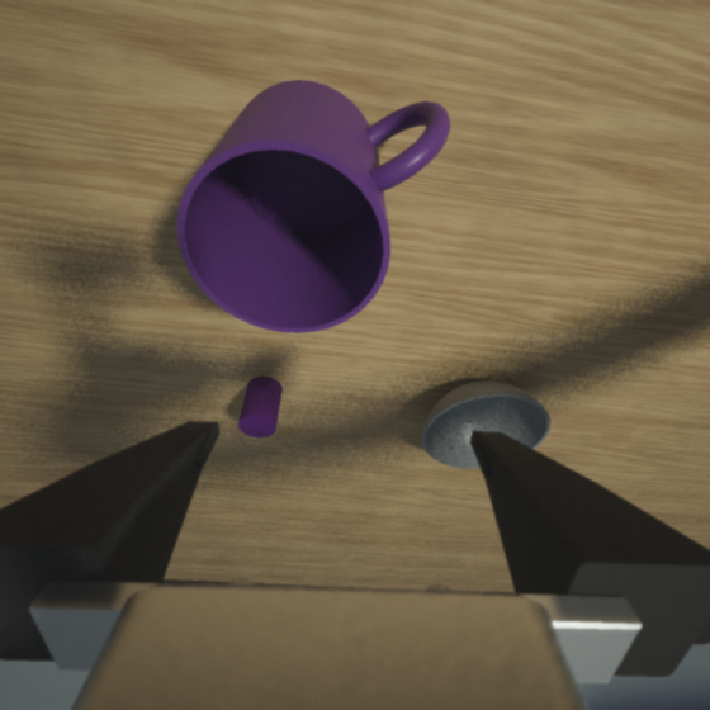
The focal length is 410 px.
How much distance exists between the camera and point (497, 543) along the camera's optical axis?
63.0cm

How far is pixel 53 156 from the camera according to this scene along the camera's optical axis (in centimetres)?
24.0

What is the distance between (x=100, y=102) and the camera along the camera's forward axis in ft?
0.725

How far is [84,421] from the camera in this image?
0.414 m

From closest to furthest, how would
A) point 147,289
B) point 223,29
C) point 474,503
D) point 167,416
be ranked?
1. point 223,29
2. point 147,289
3. point 167,416
4. point 474,503

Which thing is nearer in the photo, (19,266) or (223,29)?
(223,29)

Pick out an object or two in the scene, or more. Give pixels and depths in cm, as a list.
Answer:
- cylinder [260,407]: 34.4 cm
- mug [299,209]: 25.9 cm
- bowl [482,416]: 40.6 cm

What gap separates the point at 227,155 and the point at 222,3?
11.0cm

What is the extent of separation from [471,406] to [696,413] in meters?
0.233

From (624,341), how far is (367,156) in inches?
11.27

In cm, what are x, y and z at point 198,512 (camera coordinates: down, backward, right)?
(21.4, -55.4, -21.2)

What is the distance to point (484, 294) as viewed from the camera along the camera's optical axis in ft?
1.015

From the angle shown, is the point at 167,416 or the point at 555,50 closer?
the point at 555,50

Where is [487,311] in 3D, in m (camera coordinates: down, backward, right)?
(-0.034, -0.320, 0.104)

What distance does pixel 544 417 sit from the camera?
0.354 metres

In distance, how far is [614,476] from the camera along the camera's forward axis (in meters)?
0.494

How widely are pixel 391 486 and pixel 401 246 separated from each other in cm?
32.8

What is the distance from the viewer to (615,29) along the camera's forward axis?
201mm
